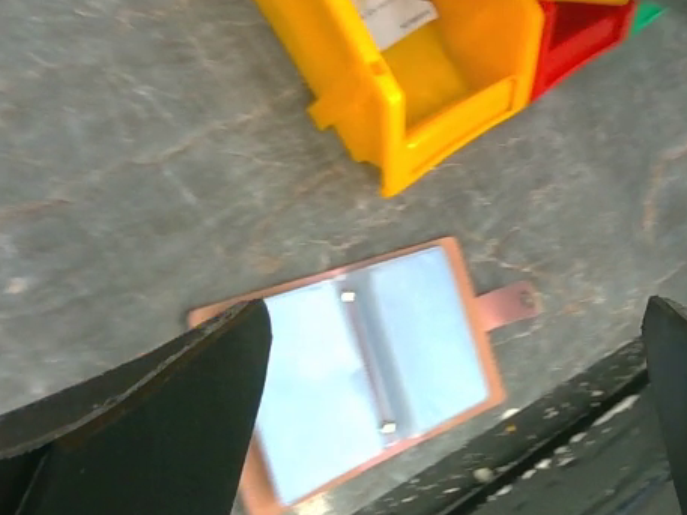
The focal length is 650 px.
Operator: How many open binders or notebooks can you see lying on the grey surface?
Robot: There is one.
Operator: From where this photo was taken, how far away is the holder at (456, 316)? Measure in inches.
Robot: 14.7
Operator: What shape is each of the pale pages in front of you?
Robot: Rectangular
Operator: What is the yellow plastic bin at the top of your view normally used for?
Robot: Storage
